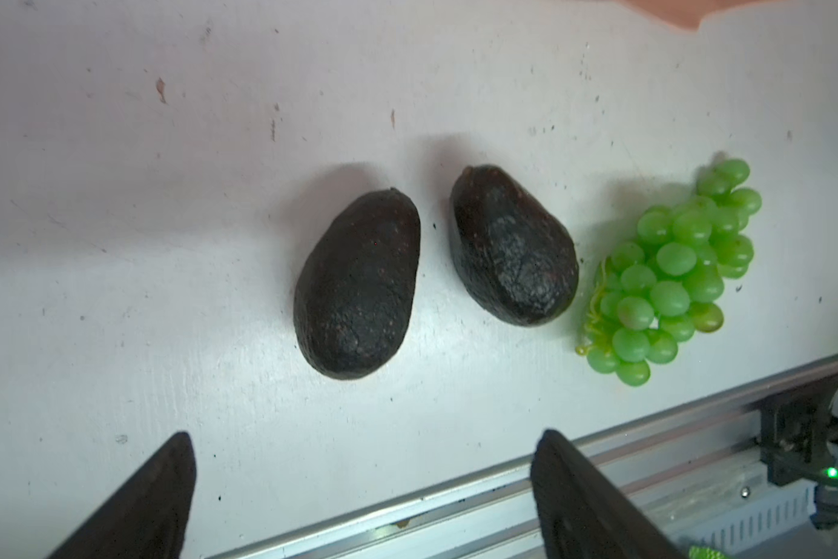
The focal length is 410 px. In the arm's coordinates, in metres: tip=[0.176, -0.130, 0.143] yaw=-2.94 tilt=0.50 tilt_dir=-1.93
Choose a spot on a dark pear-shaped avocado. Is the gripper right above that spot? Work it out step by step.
Dark pear-shaped avocado: pixel (355, 285)
Going straight down, the gripper lands at: (296, 334)
Gap right in the image: about 0.024 m
Gap up in the image: about 0.023 m
Image right, in the arm's axes = (cos(yaw), sin(yaw)) = (cos(-2.94), sin(-2.94)) = (-0.980, -0.200)
Image up, in the arm's axes = (-sin(yaw), cos(yaw)) = (0.200, -0.980)
Move = gap right * image right + gap up * image up = 0.024 * (-0.980, -0.200) + 0.023 * (0.200, -0.980) = (-0.019, -0.027) m
New position = tip + move = (0.176, -0.130) + (-0.019, -0.027) = (0.157, -0.157) m
Length of the move = sqrt((-0.019)^2 + (-0.027)^2) = 0.033 m
Lined up (within 0.02 m)? 0.033 >= 0.02, so no
